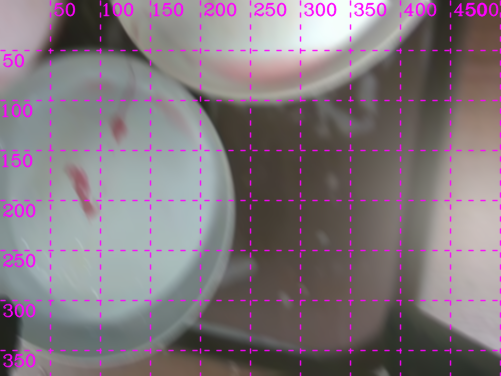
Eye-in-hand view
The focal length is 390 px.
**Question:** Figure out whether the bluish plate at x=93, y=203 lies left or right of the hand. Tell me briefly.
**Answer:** Confirmed: left.

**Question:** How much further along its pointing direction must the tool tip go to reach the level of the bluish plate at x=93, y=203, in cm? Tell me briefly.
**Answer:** 16.1 cm in the pointing direction.

